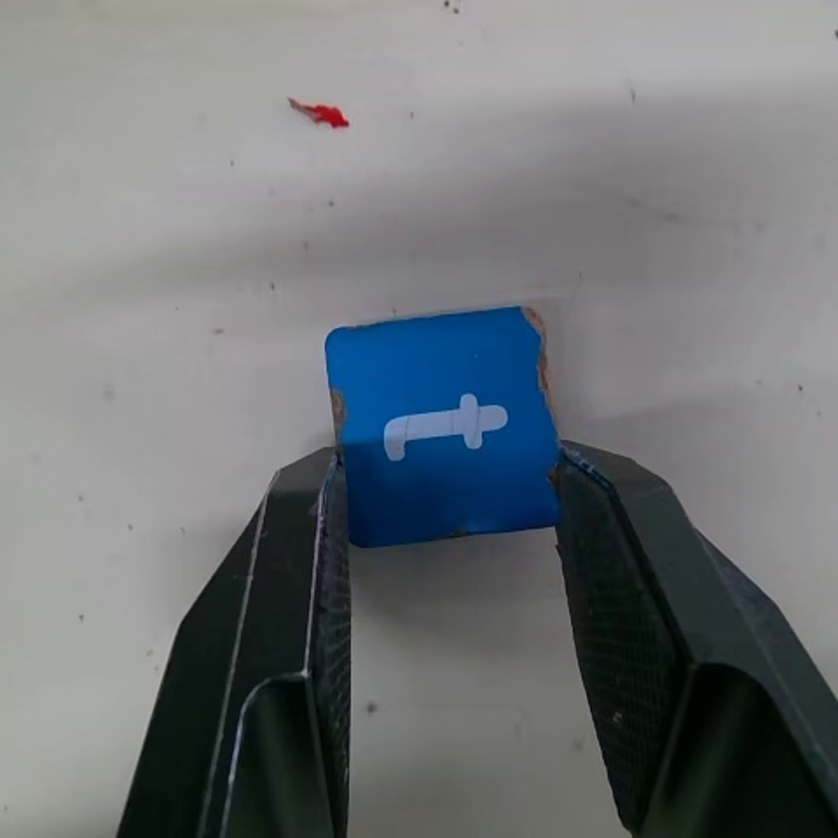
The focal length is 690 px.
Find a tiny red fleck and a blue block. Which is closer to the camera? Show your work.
Tiny red fleck: at (325, 114), depth ~ 11.6 cm
Blue block: at (446, 435), depth ~ 9.5 cm
Compare the depths: 9.5 < 11.6
Closer: blue block
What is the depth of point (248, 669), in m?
0.060
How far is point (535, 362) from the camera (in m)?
0.097
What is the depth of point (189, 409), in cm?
11.0
